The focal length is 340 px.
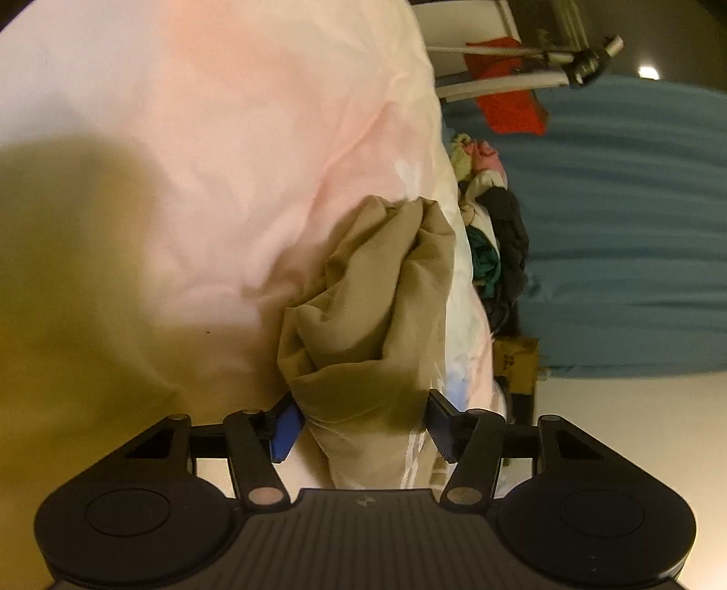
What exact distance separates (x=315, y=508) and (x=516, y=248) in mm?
1268

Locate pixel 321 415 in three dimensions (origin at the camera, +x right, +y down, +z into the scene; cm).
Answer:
(-1.9, 3.9, 12.7)

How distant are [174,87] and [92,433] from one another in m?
0.14

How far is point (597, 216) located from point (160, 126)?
1709mm

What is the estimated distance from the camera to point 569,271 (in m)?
1.52

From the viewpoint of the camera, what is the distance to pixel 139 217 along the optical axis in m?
0.10

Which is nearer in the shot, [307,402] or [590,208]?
[307,402]

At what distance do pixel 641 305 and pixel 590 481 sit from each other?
210.6cm

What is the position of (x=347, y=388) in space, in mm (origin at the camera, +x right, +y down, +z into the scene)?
(-8, 28, 125)

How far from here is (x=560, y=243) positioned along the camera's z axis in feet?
4.74

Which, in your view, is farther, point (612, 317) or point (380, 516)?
point (612, 317)

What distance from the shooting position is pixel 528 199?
1.36m

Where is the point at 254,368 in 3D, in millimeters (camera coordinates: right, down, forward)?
(-52, 24, 145)

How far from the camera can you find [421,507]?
57 millimetres

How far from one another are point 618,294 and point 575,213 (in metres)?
0.59

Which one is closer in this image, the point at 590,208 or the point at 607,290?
the point at 590,208

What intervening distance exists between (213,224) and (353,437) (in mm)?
107

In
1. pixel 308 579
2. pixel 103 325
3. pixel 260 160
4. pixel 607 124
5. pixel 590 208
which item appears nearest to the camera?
pixel 308 579

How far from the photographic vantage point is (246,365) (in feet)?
0.46

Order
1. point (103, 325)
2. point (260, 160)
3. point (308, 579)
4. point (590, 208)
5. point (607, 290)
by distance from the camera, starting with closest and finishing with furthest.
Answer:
point (308, 579) → point (103, 325) → point (260, 160) → point (590, 208) → point (607, 290)

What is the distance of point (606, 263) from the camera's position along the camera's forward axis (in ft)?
4.64

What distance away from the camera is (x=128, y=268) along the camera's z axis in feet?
0.31

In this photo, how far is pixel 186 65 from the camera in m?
0.10
